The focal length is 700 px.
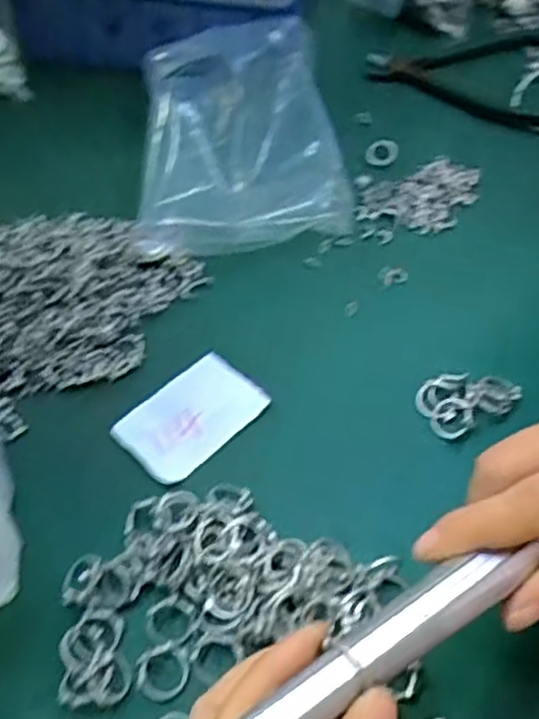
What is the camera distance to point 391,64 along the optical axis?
53.5 cm

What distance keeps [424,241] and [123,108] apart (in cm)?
32.5

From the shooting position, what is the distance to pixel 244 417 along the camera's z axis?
379 mm

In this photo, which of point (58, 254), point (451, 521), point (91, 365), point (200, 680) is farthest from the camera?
point (58, 254)

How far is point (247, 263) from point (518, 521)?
25.2 centimetres

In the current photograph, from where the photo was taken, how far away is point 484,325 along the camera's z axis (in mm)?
436

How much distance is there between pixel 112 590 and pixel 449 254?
0.282 meters

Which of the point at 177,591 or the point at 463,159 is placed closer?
the point at 177,591

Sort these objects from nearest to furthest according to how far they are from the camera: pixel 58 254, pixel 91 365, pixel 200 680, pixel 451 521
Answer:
1. pixel 451 521
2. pixel 200 680
3. pixel 91 365
4. pixel 58 254

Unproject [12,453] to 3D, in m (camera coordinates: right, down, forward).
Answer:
(-0.138, 0.051, 0.370)

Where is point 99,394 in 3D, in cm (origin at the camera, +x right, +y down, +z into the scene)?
(-9.7, 2.0, 39.6)

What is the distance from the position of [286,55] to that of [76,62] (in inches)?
8.60

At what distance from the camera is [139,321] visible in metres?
0.425

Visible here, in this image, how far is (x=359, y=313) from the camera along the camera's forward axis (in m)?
0.435

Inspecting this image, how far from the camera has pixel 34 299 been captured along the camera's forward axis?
0.415 metres

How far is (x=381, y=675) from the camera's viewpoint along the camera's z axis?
20.9cm

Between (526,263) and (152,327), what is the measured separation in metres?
0.237

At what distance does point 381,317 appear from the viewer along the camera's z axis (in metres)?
0.437

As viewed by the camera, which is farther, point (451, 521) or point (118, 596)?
point (118, 596)

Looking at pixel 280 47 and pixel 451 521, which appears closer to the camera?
pixel 451 521

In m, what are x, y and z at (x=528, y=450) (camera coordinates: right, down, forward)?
(0.097, 0.034, 0.261)

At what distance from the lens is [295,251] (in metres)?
0.448

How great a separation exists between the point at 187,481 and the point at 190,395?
0.054 metres
